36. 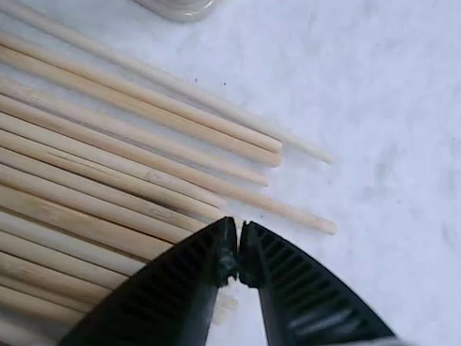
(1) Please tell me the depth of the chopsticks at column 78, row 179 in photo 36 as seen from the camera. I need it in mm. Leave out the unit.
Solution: 162
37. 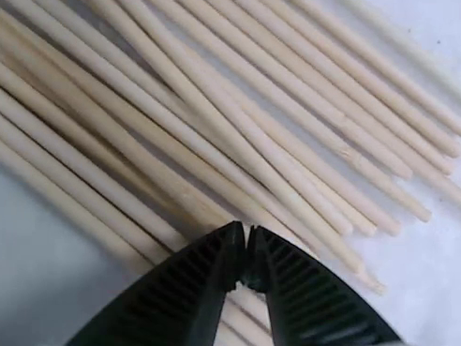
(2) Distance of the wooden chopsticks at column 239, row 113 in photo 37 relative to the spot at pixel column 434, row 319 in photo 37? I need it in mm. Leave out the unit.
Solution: 100
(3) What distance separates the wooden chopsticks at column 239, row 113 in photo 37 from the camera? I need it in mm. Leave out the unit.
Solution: 143
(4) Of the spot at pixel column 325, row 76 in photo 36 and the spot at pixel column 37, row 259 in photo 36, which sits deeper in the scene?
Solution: spot at pixel column 325, row 76 in photo 36
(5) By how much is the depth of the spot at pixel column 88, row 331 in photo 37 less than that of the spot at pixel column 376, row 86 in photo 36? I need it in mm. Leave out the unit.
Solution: 118
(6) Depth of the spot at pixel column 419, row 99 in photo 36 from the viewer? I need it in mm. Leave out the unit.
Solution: 208
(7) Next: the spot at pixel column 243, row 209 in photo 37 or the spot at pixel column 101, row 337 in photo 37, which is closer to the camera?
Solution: spot at pixel column 101, row 337 in photo 37
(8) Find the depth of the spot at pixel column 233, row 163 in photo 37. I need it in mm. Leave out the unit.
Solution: 145
